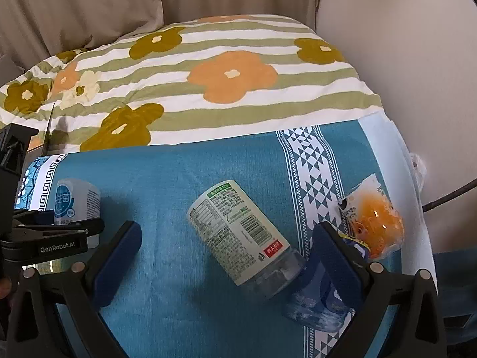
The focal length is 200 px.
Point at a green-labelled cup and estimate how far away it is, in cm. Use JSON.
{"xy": [241, 234], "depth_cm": 15.2}
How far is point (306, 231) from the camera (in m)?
0.202
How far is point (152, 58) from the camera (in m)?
0.699
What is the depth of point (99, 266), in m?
0.067
